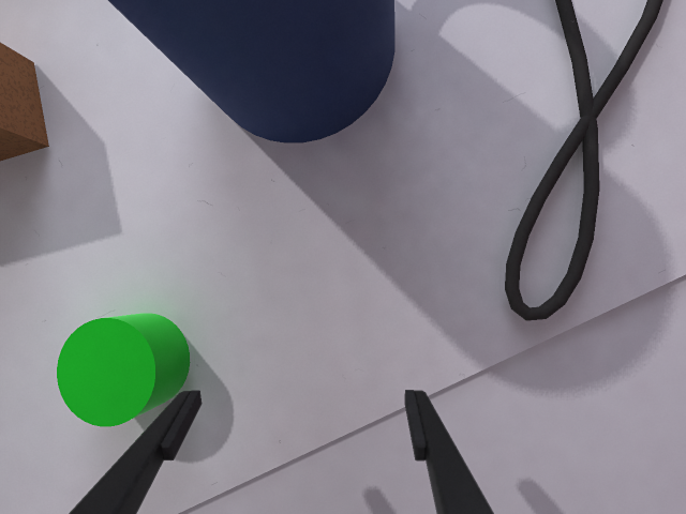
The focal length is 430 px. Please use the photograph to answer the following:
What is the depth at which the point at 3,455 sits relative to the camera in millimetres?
186

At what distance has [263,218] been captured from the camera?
0.18 metres

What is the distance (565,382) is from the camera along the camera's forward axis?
16.0 cm

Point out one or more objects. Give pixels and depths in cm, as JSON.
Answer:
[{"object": "cylinder", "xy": [121, 367], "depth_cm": 15.5}]

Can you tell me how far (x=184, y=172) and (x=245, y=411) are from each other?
101 millimetres

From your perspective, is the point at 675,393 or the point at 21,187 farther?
the point at 21,187

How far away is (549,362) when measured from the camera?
16.1 centimetres

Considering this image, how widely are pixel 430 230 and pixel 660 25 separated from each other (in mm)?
113

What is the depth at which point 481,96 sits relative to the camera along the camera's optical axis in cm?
16.8

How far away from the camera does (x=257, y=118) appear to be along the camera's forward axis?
15.2 cm

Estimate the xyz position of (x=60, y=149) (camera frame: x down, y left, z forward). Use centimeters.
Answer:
(-4.7, 12.4, 19.1)

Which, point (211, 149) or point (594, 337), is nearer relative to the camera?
point (594, 337)

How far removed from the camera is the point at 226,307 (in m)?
0.18

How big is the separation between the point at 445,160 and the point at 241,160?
0.08 meters

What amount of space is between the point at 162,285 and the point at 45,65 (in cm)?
11.4

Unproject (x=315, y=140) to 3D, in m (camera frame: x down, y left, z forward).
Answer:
(-0.047, 0.011, 0.176)

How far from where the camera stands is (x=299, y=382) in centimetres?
17.1
